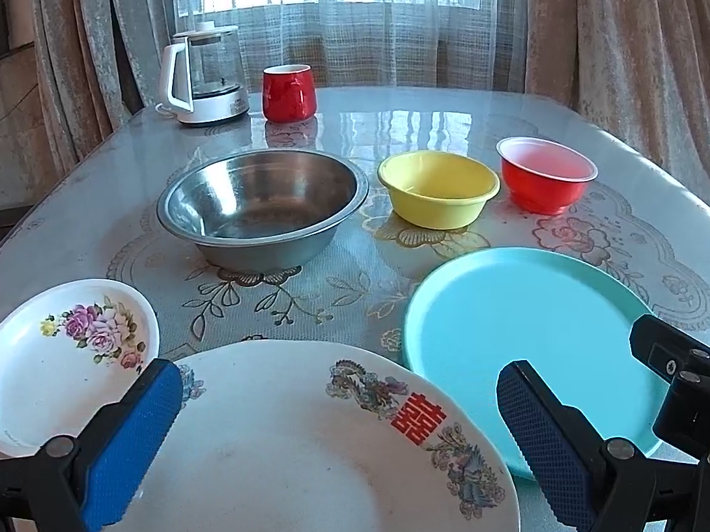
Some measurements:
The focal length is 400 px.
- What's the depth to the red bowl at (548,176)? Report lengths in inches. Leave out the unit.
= 13.4
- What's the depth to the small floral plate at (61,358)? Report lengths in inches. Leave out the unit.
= 8.9
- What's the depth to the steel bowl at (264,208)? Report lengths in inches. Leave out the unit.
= 14.9
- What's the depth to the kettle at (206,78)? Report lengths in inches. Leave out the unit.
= 24.0
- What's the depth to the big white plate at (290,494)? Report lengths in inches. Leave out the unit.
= 6.3
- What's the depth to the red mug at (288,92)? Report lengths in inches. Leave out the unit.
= 23.1
